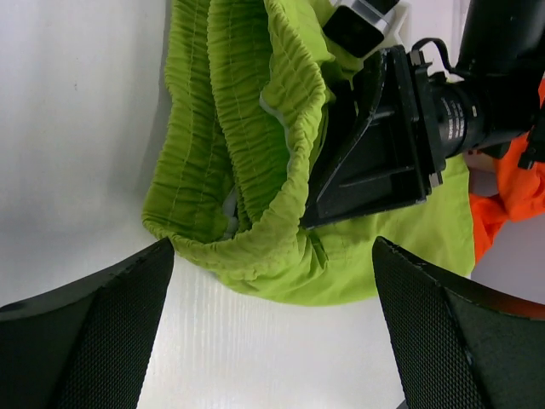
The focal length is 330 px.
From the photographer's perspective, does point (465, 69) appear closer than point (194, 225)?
No

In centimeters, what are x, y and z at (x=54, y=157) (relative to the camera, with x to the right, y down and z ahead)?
(-9.2, -2.0, 14.2)

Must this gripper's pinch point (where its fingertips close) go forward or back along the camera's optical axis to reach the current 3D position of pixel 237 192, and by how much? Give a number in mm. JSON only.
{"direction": "forward", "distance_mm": 46}

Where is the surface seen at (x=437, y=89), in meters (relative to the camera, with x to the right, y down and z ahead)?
(0.119, -0.082, 0.233)

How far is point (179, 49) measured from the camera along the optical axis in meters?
0.18

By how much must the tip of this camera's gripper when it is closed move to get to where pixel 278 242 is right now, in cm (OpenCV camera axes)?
(0.6, 0.0, 1.0)

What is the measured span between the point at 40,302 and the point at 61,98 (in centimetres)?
9.9

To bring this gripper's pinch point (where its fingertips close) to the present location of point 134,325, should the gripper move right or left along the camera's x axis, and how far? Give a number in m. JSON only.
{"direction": "left", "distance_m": 0.043}

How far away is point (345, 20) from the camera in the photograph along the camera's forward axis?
242mm

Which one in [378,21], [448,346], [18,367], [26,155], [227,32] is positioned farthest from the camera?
[378,21]

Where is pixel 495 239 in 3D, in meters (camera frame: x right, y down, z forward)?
(0.496, 0.077, 0.716)

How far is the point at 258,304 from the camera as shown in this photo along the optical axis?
0.766 ft

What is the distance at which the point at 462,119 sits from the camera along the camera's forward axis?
23.6cm

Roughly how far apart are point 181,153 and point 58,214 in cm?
6.4

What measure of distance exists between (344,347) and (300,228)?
0.520 feet

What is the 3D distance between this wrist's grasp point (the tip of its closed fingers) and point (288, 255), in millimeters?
47

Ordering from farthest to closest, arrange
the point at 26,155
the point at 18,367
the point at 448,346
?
the point at 26,155
the point at 448,346
the point at 18,367

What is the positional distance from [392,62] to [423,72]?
0.074ft

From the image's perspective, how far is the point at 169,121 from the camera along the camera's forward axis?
0.17 metres

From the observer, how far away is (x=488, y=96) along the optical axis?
24.2cm

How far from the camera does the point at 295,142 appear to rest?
5.93 inches

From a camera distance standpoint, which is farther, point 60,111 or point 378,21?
point 378,21

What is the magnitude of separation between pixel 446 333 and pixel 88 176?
0.15 meters

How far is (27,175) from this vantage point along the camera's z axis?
135 mm

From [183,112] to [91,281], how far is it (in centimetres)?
10.8

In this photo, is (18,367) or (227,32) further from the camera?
(227,32)

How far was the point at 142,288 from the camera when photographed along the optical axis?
0.12m
